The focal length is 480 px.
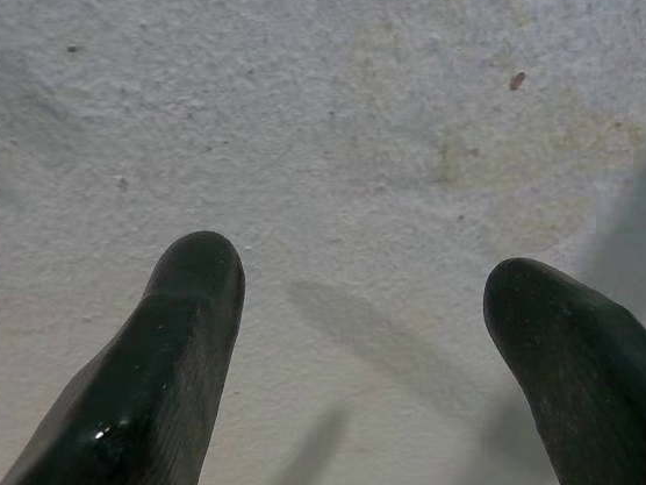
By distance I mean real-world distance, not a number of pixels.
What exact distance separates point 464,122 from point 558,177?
0.04 m

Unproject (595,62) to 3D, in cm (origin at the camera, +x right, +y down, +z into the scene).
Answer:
(6.8, -4.5, 11.5)

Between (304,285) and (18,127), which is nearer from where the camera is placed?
(18,127)

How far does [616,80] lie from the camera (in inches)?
4.70

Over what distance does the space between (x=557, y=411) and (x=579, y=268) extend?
98mm

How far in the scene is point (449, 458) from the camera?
0.734ft

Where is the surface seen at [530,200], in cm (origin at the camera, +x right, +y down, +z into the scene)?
(6.1, -1.2, 13.8)

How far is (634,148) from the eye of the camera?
0.437 ft

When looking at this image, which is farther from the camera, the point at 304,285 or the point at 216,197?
the point at 304,285

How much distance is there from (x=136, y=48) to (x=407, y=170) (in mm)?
69

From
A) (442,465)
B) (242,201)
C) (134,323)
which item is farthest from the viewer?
(442,465)

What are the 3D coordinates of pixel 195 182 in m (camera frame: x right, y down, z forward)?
(-0.030, -0.014, 0.115)

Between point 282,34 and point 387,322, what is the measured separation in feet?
0.32

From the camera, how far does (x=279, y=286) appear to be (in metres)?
0.14

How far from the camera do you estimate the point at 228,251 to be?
10.3 centimetres

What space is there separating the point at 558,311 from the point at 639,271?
0.378ft

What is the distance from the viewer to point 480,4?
0.336 ft

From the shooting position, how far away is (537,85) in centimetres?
11.6

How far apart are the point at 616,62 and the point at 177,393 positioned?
125mm

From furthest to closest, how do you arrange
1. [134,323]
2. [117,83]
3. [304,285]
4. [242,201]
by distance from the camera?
[304,285] → [242,201] → [117,83] → [134,323]

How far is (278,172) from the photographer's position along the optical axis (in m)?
0.12

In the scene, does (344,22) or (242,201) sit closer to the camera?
(344,22)

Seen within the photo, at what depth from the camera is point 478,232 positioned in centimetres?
14.2
